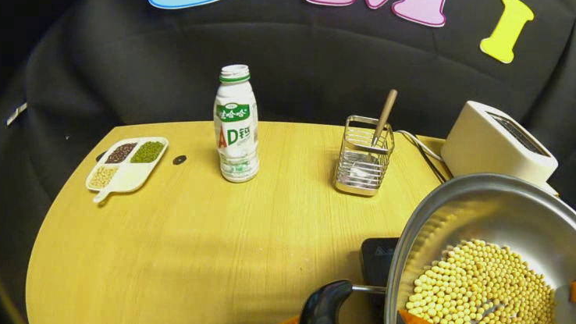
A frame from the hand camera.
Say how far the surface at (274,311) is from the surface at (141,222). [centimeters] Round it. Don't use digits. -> Twenty-five centimetres
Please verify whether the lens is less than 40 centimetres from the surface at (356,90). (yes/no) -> No
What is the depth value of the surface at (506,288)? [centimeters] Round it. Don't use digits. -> Fourteen centimetres
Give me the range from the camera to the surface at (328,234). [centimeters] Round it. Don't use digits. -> Thirty-two centimetres
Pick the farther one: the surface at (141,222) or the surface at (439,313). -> The surface at (141,222)
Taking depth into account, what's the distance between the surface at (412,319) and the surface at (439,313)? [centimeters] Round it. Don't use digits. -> Seven centimetres
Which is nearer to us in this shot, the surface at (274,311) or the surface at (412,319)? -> The surface at (412,319)
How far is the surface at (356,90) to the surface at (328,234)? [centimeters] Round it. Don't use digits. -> Forty-six centimetres
